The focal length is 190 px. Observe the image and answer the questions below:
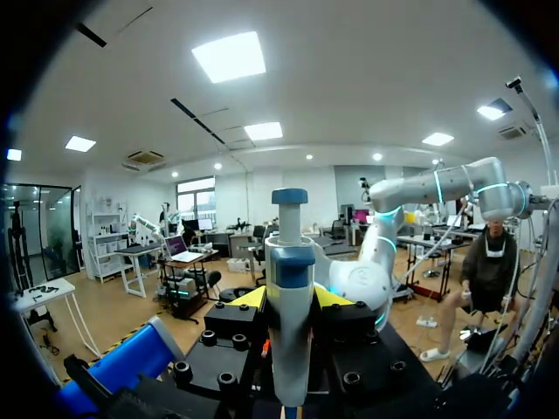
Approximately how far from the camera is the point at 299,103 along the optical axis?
2.185 m

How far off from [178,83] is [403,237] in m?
3.509

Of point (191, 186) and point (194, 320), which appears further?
point (191, 186)

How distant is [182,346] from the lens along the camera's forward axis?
4.071 feet

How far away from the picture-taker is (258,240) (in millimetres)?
2967

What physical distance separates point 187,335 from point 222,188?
4.570 m

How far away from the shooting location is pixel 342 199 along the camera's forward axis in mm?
5359

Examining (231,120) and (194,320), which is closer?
(194,320)

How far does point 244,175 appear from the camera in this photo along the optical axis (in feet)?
17.461

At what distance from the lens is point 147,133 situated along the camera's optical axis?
209.3 cm

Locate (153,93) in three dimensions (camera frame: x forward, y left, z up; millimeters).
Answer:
(1311, 1535, 1417)

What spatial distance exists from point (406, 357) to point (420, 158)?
5743mm

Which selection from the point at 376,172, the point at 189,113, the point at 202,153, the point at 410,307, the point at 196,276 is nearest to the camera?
the point at 410,307

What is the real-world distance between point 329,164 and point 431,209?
10.834 ft

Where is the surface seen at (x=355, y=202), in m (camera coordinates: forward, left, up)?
(5.347, -2.036, 0.495)

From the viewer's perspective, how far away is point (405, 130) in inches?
108.87

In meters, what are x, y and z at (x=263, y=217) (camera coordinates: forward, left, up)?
(5.253, 0.714, 0.018)

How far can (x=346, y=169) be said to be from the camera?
17.554 ft

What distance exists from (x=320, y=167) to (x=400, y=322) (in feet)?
15.459

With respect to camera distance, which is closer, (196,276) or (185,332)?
(185,332)

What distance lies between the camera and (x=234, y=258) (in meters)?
3.946

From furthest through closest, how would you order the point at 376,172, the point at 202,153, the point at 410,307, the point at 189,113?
the point at 376,172, the point at 202,153, the point at 189,113, the point at 410,307

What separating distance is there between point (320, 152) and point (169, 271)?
13.041ft
